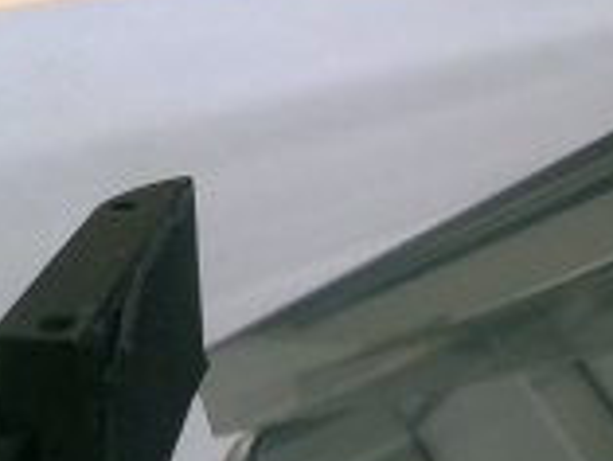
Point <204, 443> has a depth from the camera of 16.7 centimeters.
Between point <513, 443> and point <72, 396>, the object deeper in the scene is point <513, 443>.
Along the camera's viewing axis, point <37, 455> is 7.5 centimeters out.
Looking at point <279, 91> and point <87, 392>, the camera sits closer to point <87, 392>.
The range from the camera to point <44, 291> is 8.1 centimeters.
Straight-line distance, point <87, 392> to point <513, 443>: 9.6 centimeters.
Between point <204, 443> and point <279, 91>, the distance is 9.9 centimeters.
